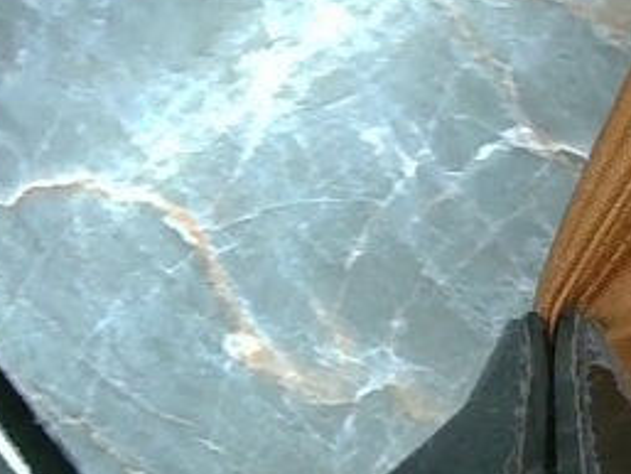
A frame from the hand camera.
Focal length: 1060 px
**Say which is more distant from the camera: the surface at <401, 237> or the surface at <615, 168>.**
Looks like the surface at <401, 237>.

**How far back from the lens is the surface at <276, 175>? Use centimetres.**
About 20 cm.

**The surface at <325, 141>: how much farther than the surface at <575, 367>? Use centimetres.**
About 8 cm.

**What is the depth value of the surface at <349, 138>? Use centimetres.**
About 20 cm.

**depth of the surface at <411, 153>
Use centimetres.**
Approximately 19 cm.

**So how far is the surface at <615, 168> from the surface at <325, 141>? Use centimetres.**
They're about 6 cm apart.

**I want to know how far the surface at <575, 367> is from the surface at <276, 175>. Use centimetres.**
My estimate is 10 cm.

